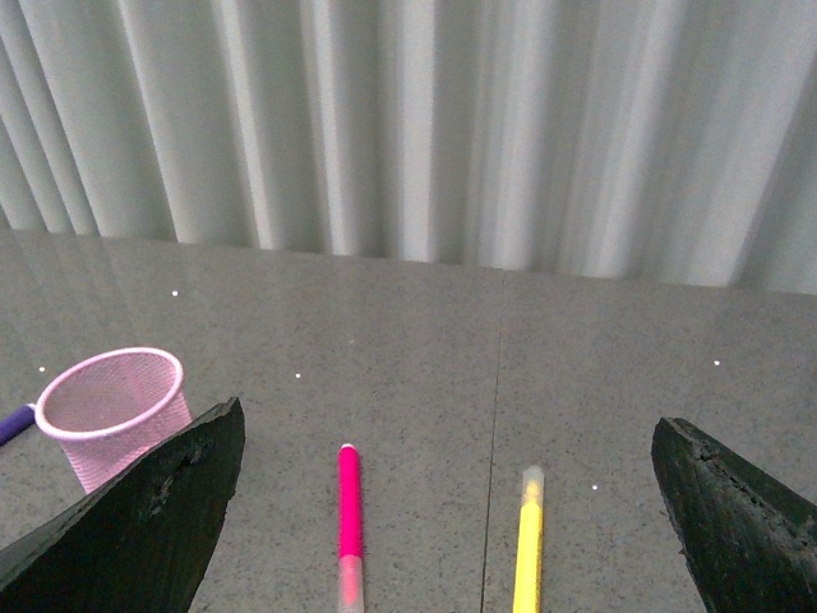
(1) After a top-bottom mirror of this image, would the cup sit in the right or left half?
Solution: left
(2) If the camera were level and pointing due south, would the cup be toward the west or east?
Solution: east
